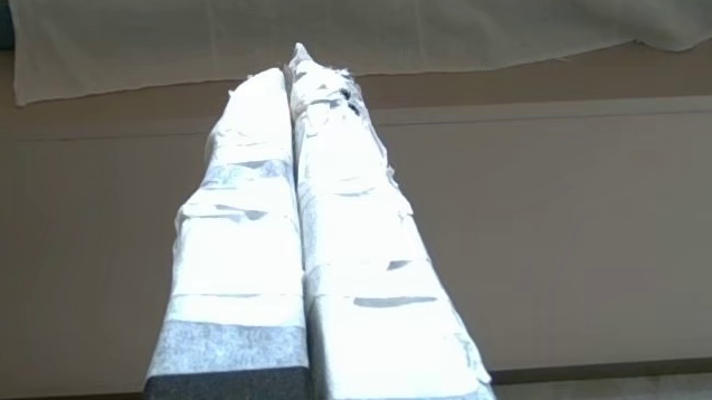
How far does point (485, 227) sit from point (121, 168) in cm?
28.7

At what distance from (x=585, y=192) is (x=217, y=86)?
29.2 centimetres

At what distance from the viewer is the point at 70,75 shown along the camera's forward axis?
1.537 feet

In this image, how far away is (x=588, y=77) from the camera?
533mm

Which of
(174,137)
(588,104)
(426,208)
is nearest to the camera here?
(174,137)

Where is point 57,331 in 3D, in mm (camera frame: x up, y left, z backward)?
(-116, 261, -608)

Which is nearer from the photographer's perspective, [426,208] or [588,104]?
[588,104]

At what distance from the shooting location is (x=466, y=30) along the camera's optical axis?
52.2cm

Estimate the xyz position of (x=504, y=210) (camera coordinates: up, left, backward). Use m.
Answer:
(-0.007, -0.110, -0.582)

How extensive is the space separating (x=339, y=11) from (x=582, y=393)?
500 mm

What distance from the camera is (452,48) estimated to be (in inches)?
20.55

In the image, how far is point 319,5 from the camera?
503 millimetres

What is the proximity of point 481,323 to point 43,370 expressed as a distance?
405mm

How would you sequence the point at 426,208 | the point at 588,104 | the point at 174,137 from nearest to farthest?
the point at 174,137
the point at 588,104
the point at 426,208

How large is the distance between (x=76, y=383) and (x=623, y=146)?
1.699ft

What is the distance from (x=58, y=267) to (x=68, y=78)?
0.535 ft

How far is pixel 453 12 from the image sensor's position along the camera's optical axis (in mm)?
517

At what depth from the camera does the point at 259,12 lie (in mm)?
499

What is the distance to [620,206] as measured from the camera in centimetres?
60.5

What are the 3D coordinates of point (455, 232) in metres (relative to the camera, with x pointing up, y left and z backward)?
(-0.025, -0.075, -0.593)

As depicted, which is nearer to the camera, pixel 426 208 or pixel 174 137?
pixel 174 137

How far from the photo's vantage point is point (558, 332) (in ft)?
2.39
